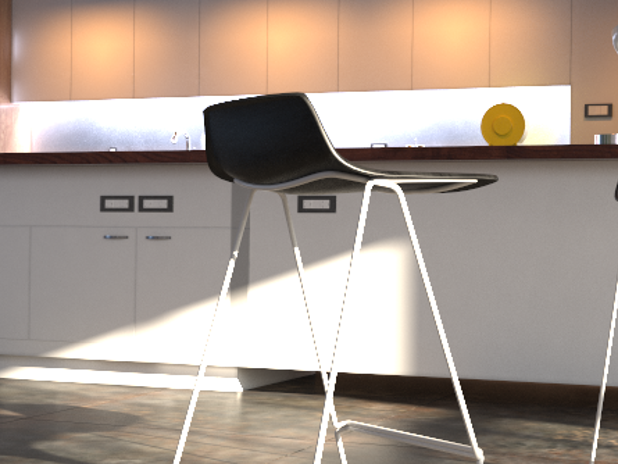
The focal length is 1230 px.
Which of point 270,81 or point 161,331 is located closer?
point 161,331

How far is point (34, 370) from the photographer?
211 inches

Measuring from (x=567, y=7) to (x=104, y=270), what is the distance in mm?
3347

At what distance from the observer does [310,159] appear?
1.86m

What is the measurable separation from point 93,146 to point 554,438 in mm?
5453

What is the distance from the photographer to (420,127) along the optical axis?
7.66 metres

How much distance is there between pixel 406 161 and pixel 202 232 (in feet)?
3.03

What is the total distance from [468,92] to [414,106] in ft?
1.18

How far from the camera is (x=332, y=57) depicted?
7650 mm

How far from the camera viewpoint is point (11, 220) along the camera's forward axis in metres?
5.35

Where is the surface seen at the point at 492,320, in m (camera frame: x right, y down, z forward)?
(0.68, 0.32, 4.49)

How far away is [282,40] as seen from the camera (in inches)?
307

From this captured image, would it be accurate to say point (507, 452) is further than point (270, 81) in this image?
No

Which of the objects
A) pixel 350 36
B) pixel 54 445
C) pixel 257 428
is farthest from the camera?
pixel 350 36

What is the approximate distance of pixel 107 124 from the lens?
28.1ft

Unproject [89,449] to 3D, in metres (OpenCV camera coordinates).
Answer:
(-0.63, 0.63, 3.58)

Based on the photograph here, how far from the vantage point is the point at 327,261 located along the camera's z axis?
4.76m

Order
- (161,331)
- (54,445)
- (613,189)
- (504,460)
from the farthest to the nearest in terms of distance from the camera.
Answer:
(161,331), (613,189), (54,445), (504,460)

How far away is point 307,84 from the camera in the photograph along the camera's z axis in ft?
25.3

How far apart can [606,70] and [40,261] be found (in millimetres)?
3454

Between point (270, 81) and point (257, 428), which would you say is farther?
point (270, 81)

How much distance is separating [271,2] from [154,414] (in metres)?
4.10

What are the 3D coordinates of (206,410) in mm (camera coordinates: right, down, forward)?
(-363, 637, 4417)
